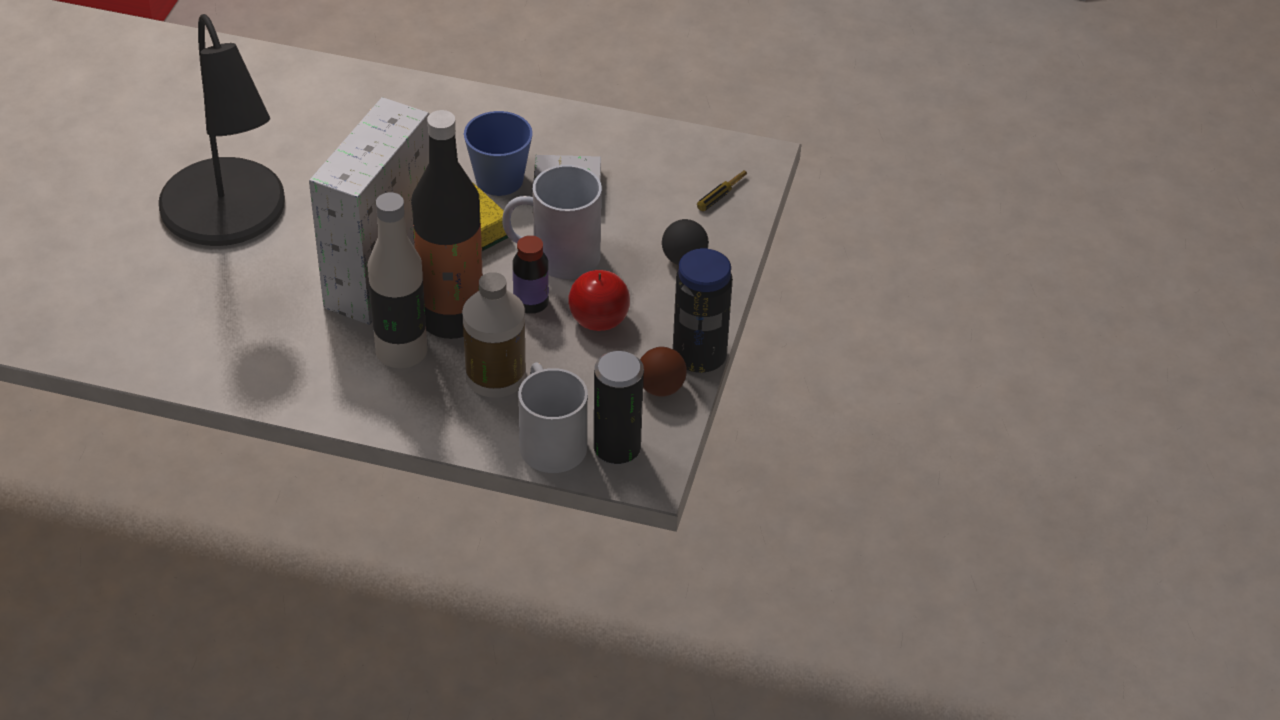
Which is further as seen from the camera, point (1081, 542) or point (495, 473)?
point (1081, 542)

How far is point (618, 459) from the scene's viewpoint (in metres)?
2.407

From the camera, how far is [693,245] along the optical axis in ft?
8.529

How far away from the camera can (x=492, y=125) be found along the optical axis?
2.720 meters

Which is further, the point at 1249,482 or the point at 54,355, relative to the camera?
the point at 1249,482

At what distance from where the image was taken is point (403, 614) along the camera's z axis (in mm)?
3206

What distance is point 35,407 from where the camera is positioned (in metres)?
3.470

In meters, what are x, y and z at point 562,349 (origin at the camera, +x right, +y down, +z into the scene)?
(-0.090, -0.012, 2.538)

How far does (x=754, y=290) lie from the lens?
263.2 centimetres

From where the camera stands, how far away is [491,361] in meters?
2.440

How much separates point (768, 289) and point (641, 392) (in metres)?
1.367

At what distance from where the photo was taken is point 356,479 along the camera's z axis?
3.383 m

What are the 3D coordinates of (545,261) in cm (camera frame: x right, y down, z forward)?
(-11.0, -11.4, 253.8)

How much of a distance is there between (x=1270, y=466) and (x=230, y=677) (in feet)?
5.376

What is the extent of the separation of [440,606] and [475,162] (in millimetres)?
814

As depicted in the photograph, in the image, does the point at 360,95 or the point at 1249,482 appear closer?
the point at 360,95

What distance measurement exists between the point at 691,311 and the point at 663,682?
864 millimetres
